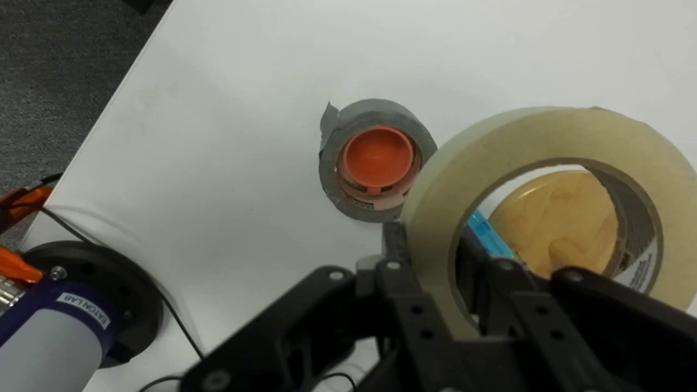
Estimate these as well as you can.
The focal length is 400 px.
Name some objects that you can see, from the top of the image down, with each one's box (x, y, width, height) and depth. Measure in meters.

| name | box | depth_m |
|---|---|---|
| gray duct tape roll | [319, 99, 118, 123] | 0.330 |
| orange plastic cup | [343, 127, 71, 62] | 0.359 |
| yellow wooden object | [489, 171, 128, 107] | 0.408 |

